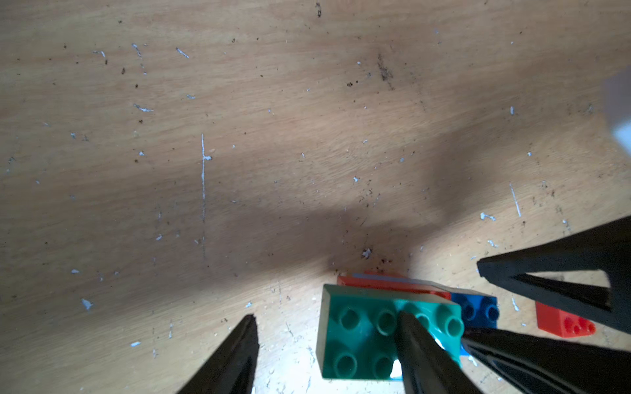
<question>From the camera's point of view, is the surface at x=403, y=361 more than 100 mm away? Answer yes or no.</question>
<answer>no</answer>
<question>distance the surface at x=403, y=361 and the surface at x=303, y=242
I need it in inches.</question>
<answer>4 in</answer>
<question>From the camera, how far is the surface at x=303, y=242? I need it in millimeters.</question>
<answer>159 mm</answer>
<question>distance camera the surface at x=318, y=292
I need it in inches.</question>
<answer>6 in</answer>
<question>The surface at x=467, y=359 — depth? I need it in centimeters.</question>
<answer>17 cm</answer>
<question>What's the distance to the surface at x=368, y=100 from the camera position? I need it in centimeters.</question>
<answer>18 cm</answer>
